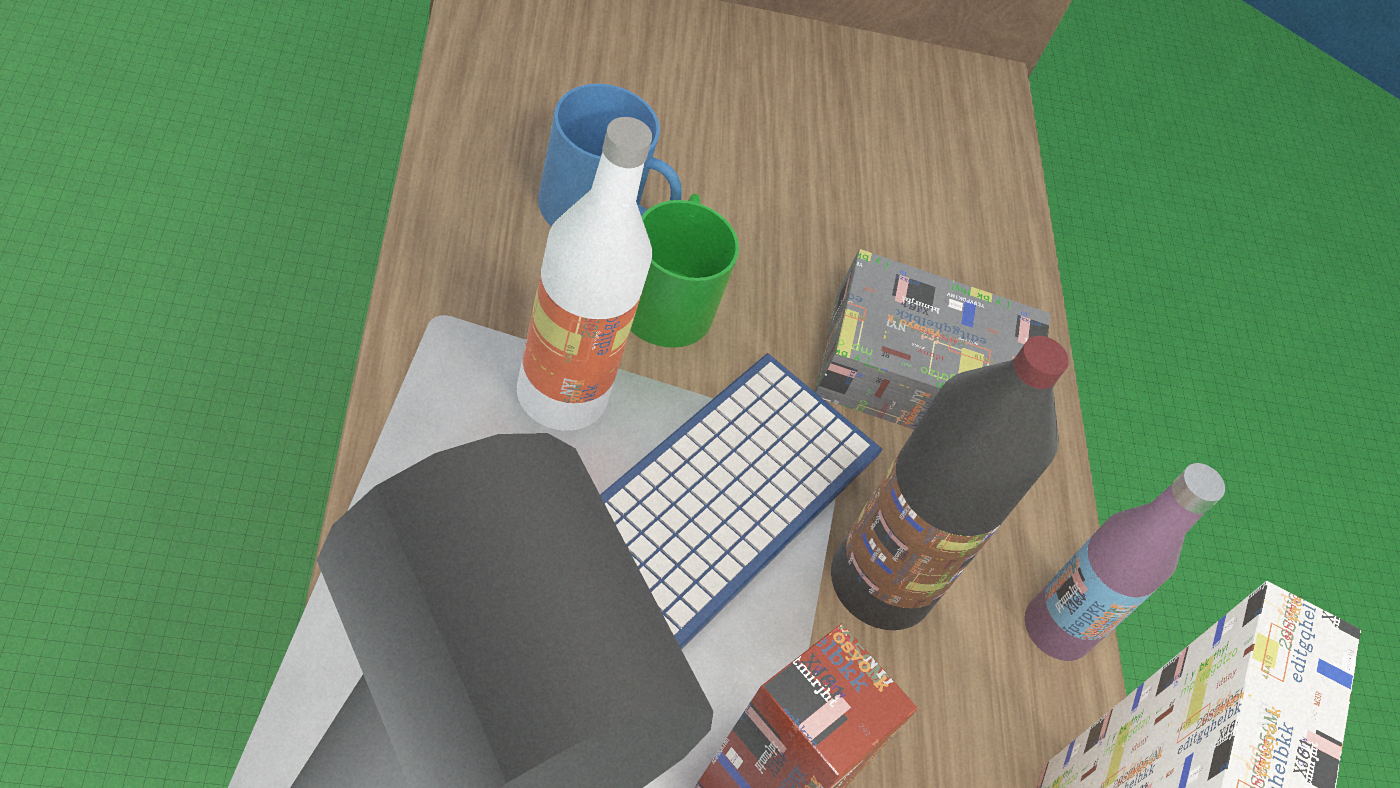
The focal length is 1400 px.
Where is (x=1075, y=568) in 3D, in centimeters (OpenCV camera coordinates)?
(28.4, 13.2, 105.7)

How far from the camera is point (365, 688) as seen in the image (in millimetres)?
508

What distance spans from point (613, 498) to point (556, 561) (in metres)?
0.605

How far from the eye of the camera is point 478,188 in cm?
126.1

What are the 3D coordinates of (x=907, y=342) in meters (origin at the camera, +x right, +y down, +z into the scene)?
(0.176, -0.044, 1.185)

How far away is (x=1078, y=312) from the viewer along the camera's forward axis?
227.8 cm

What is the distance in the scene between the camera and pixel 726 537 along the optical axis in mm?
1090

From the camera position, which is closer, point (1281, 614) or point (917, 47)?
point (1281, 614)

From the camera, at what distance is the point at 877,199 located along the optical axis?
1369 mm

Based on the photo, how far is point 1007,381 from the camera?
891 millimetres

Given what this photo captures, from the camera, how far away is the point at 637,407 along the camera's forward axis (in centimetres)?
116.1

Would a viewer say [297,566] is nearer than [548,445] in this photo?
No

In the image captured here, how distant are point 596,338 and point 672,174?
0.757 feet

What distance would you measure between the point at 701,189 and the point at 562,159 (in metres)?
0.179

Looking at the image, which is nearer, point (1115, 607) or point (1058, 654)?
point (1115, 607)

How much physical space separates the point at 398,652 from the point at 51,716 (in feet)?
4.184

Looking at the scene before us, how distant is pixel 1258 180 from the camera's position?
2577 millimetres
